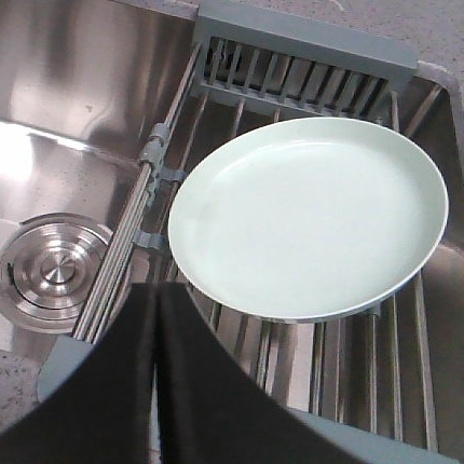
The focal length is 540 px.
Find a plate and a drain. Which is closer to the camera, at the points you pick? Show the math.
Plate: at (308, 218), depth ≈ 38.8 cm
Drain: at (44, 272), depth ≈ 53.2 cm
Comparison: 38.8 < 53.2
Answer: plate
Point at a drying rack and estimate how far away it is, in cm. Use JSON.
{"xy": [274, 65], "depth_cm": 49.4}
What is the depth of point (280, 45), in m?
0.475
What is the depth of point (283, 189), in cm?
41.3
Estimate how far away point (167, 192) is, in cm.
43.4
